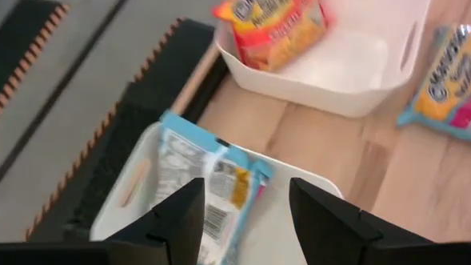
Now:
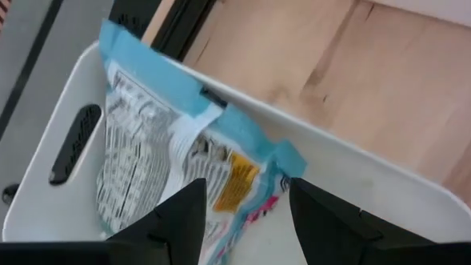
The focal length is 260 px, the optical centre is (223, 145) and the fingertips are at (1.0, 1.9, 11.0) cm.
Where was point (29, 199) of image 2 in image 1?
[109, 215]
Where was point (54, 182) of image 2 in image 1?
[122, 205]
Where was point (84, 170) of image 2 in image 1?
[138, 198]
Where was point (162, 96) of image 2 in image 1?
[196, 143]
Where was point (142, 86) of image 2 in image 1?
[185, 139]
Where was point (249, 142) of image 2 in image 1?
[243, 161]
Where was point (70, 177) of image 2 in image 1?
[130, 203]
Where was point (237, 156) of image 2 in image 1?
[238, 169]
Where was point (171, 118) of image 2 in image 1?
[202, 154]
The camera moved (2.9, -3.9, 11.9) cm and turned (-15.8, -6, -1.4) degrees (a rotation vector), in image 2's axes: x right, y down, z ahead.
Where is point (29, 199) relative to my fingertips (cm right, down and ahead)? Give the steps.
Same point in image 1: (109, 215)
Lens distortion: small
Without the rotation = (109, 215) rotated by (15.8, 6, 1.4) degrees = (143, 138)
Shift in x = 143 − 29 = 114 px
Pixels from centre = 143 − 223 = -80 px
Depth = (focal length × move right − pixels from centre × move ahead) / shift = (260 × 2.9 − (-80) × 11.9) / 114 = (754 − (-952)) / 114 = 1706 / 114 = 15.0 cm
Right of the camera ≈ -11.4 cm
Down from the camera ≈ 3.2 cm
From the fingertips = (right, down, depth) − fingertips = (-11.4, 3.2, 15.0) − (1.0, 1.9, 11.0) = (-12.4, 1.3, 4.0) cm
Between the fingers? no
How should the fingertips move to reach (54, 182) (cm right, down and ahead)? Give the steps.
Same point in image 1: (122, 205)
Lens distortion: small
Without the rotation = (122, 205) rotated by (15.8, 6, 1.4) degrees = (154, 129)
Shift in x = 154 − 54 = 100 px
Pixels from centre = 154 − 223 = -69 px
Depth = (focal length × move right − pixels from centre × move ahead) / shift = (260 × 2.9 − (-69) × 11.9) / 100 = (754 − (-821.1)) / 100 = 1575.1 / 100 = 15.8 cm
Right of the camera = (x − centre x) × depth / focal length = (54 − 223) × 15.8 / 260 = -10.3 cm
Down from the camera = (y − centre y) × depth / focal length = (182 − 145) × 15.8 / 260 = 2.2 cm
From the fingertips = (right, down, depth) − fingertips = (-10.3, 2.2, 15.8) − (1.0, 1.9, 11.0) = (-11.3, 0.3, 4.8) cm
Between the fingers? no
